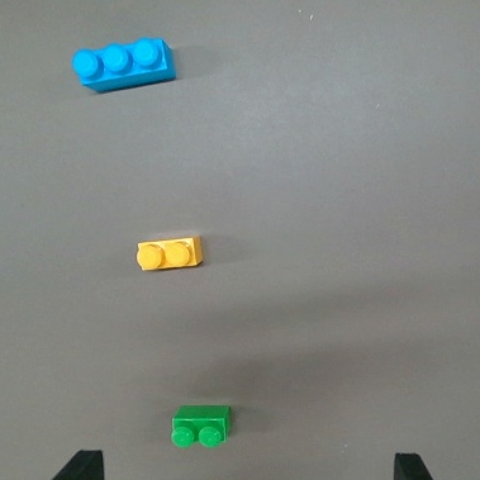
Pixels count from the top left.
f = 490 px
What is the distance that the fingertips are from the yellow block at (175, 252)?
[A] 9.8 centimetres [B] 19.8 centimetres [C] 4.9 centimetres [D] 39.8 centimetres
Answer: [D] 39.8 centimetres
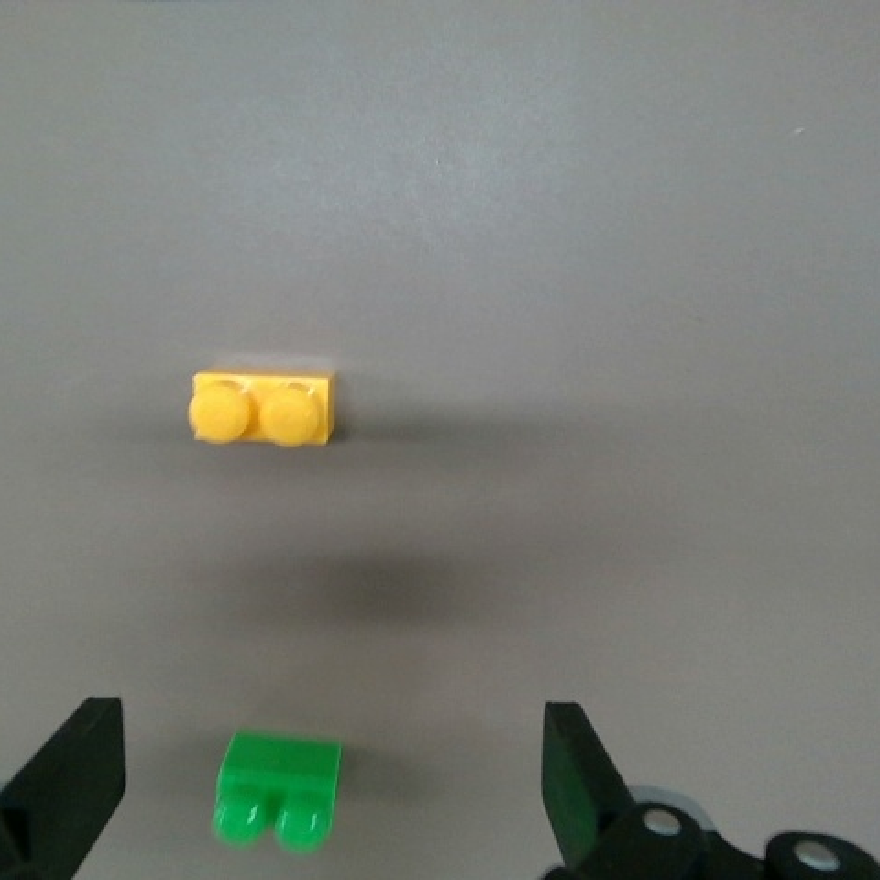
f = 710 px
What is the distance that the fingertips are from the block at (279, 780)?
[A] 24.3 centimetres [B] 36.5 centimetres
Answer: [A] 24.3 centimetres
